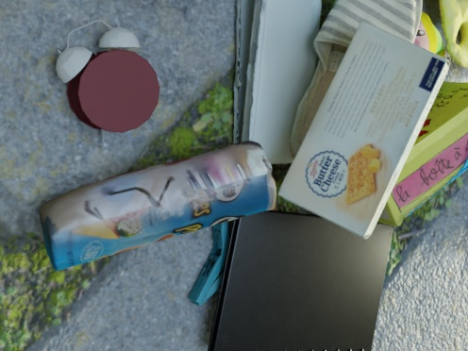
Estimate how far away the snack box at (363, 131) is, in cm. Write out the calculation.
Edges: (407, 40), (322, 217)
Real span ≈ 21.1 cm
Span in pixels = √((407 - 322)² + (217 - 40)²) = 196 px
Focal length ≈ 870 px
Distance from the camera = focal length · real span / span in pixels = 870 · 21.1 / 196 = 93.7 cm
